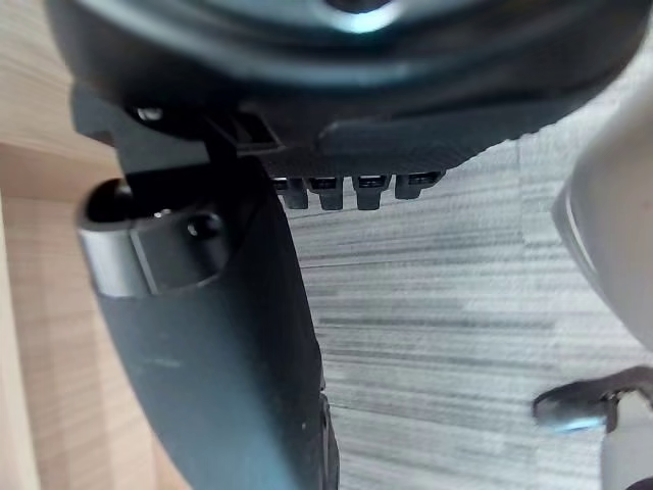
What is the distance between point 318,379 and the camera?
81 millimetres

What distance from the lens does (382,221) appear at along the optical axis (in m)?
0.65

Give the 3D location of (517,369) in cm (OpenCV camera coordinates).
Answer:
(32.4, 21.2, 54.2)

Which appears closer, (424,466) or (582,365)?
(582,365)

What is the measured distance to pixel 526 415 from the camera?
1.760 feet

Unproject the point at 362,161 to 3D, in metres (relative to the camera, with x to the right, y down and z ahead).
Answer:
(0.007, -0.022, 0.077)

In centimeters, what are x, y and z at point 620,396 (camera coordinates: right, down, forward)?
(45.1, 23.3, 47.5)

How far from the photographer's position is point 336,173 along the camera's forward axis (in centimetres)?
8.6

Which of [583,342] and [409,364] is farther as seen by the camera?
[409,364]

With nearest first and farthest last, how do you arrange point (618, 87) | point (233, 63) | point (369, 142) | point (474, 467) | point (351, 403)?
point (233, 63) → point (369, 142) → point (618, 87) → point (474, 467) → point (351, 403)

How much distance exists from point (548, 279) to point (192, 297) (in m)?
0.61

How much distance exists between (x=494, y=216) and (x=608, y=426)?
377mm

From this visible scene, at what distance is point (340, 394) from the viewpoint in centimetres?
69.2

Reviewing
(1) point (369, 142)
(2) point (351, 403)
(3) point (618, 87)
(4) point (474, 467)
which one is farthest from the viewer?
(2) point (351, 403)

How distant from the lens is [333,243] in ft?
2.28

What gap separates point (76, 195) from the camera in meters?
0.56

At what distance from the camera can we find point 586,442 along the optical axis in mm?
499

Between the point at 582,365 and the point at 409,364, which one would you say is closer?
the point at 582,365

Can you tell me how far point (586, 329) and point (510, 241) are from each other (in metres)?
0.18

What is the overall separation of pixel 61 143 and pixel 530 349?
784 mm

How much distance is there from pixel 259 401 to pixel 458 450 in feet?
2.25

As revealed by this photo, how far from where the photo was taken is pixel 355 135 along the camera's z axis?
5.8 centimetres

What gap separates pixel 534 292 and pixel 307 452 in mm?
581
